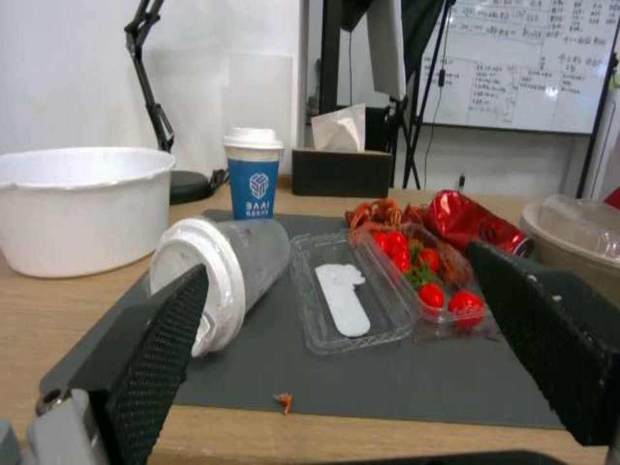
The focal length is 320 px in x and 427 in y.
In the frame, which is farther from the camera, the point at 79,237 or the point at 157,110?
the point at 157,110

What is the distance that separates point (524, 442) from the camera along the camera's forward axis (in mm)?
216

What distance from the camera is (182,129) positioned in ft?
2.629

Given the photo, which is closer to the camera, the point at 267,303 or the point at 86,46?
the point at 267,303

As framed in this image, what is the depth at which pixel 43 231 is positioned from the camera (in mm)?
344

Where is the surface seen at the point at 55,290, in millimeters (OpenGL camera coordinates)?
(-290, -47, -353)

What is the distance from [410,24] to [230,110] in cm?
85.2

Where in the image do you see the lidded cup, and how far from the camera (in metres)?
(220,271), 0.244 metres

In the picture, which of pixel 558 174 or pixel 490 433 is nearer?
pixel 490 433

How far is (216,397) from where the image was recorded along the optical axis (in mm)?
238

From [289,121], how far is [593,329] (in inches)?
28.59

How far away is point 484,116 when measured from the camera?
2404mm

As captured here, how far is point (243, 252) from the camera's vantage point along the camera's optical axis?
0.277m

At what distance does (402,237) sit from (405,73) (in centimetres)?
97.8

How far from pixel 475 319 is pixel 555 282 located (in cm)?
24.2

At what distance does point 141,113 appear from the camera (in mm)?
793

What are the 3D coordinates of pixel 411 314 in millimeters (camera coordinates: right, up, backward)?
(98, -57, -302)

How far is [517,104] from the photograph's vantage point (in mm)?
2385
